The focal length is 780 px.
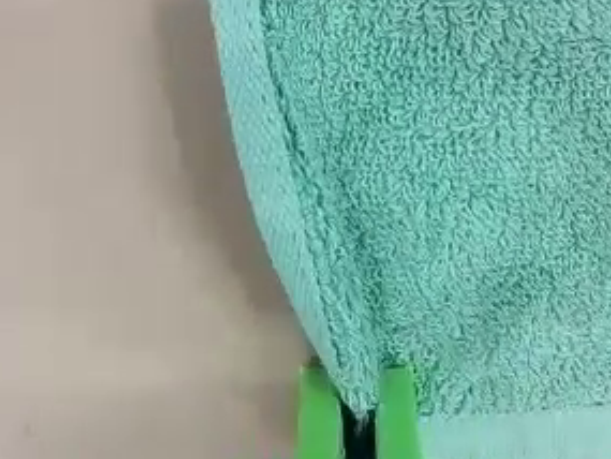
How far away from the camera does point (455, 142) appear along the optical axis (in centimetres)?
12.9

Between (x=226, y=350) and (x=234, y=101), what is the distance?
5.5 cm

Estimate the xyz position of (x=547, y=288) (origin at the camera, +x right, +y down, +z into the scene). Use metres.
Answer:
(0.045, 0.011, 0.140)

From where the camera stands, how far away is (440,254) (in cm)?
13.6

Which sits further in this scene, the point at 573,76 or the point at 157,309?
the point at 157,309

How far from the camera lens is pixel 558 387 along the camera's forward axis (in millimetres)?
149

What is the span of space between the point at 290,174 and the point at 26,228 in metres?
0.06

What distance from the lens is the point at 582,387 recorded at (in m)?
0.15

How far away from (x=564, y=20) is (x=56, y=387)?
12.4 cm

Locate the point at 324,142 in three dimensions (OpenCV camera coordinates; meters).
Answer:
(0.003, -0.014, 0.129)

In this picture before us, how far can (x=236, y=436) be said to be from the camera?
0.16 metres

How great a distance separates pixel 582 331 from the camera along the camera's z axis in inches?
5.67

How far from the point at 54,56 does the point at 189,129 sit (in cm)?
2.8

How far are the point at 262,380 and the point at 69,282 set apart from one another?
0.04m

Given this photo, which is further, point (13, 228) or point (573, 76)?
point (13, 228)

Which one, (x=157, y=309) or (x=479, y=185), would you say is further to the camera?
(x=157, y=309)

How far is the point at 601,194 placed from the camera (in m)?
0.13

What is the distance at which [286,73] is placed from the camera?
0.12 meters

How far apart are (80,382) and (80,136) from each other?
0.177 ft

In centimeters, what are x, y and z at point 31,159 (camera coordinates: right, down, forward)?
(-5.2, -1.3, 14.0)

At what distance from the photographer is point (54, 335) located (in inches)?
6.06
